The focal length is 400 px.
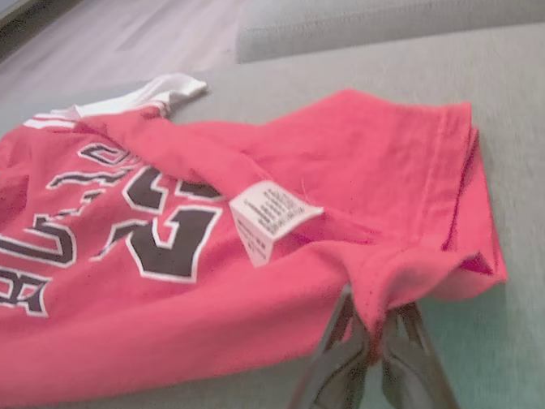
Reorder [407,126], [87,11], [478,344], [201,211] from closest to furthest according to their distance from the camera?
[478,344] < [407,126] < [201,211] < [87,11]

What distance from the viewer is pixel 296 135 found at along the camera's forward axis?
22.2 cm

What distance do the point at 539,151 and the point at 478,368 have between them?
0.418ft

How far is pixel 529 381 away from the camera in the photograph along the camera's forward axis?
4.84 inches

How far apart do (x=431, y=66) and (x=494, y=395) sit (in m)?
0.25

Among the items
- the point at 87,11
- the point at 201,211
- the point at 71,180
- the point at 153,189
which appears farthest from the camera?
the point at 87,11

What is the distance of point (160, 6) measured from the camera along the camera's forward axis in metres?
2.15

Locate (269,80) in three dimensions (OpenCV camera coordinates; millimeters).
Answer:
(0, -103, 362)

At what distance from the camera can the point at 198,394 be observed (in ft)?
0.57

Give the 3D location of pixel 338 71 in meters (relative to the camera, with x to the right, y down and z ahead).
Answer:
(0.054, -0.107, 0.335)

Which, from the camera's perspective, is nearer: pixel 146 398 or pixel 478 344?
pixel 478 344

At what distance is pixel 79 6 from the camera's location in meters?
2.69

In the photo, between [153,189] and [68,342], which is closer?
[68,342]

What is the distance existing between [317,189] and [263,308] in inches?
3.13

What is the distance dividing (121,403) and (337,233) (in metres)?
0.12

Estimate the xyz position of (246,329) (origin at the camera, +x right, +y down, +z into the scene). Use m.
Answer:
(-0.010, 0.045, 0.145)

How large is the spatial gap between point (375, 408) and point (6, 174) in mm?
311

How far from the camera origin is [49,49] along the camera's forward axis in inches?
86.69

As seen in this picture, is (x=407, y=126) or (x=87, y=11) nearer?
(x=407, y=126)

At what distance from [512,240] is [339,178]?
8.9cm

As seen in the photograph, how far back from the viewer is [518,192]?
0.18m

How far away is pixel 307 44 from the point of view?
1.872 ft

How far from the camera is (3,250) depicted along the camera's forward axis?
0.866ft
